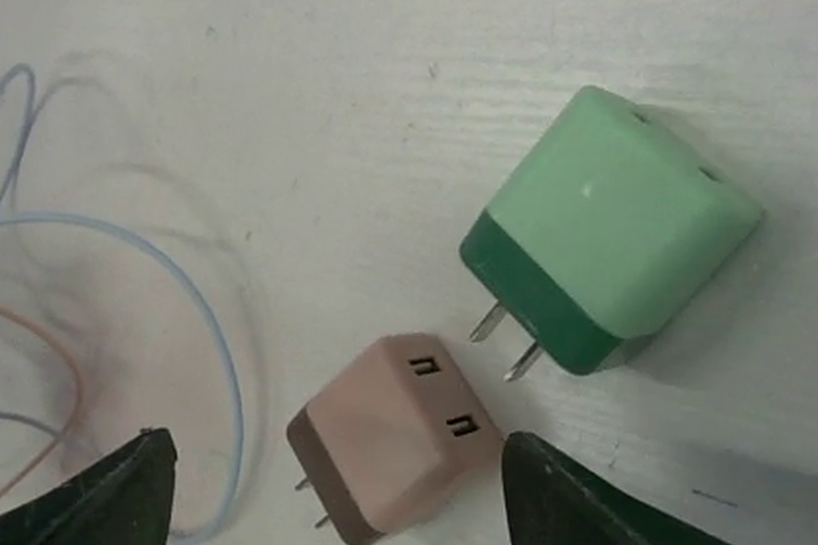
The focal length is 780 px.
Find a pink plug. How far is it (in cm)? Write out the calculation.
Location: (388, 433)
Opposite edges: (314, 487), (470, 386)
Span in pixels = sqrt((470 - 314)^2 + (487 - 386)^2) = 186 px
True span ≈ 4.9 cm
Depth = focal length * true span / span in pixels = 780 * 4.9 / 186 = 20.5 cm
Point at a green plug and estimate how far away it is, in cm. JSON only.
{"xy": [608, 229], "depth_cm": 14.6}
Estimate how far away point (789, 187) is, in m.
0.149
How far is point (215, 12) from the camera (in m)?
0.257
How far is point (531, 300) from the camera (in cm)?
15.8
